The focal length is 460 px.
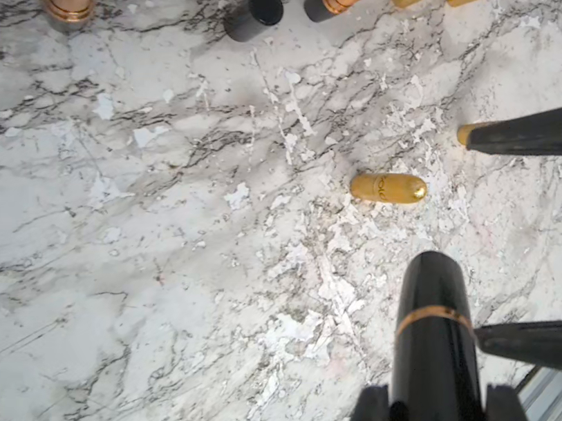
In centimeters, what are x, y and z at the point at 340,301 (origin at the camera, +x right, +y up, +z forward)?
(4.5, -6.0, 34.8)

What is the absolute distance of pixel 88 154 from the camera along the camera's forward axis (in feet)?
0.93

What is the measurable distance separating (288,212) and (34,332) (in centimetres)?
13.7

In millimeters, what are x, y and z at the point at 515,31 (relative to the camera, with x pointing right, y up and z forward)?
(224, 163, 398)

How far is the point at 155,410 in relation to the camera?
0.31 meters

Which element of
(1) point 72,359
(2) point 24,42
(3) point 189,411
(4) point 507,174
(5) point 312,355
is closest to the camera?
(2) point 24,42

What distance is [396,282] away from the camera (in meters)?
0.36

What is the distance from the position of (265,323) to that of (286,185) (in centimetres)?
8.3

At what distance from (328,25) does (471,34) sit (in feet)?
0.48

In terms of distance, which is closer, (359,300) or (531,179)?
(359,300)

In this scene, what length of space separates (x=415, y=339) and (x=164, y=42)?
0.24 m

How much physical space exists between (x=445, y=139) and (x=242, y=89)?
0.17 metres

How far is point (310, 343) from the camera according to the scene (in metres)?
0.34

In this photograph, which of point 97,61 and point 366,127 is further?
point 366,127

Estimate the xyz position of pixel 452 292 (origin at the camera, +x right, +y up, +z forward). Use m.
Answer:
(0.044, -0.020, 0.117)

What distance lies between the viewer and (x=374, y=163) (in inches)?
13.76

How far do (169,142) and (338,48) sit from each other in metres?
0.13

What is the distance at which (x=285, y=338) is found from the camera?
1.097 ft

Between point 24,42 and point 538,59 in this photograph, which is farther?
point 538,59

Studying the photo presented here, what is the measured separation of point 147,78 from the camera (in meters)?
0.29

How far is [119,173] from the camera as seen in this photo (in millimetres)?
290

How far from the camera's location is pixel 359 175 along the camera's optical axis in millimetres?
337

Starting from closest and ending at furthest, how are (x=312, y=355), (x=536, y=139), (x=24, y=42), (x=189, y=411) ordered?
(x=536, y=139), (x=24, y=42), (x=189, y=411), (x=312, y=355)
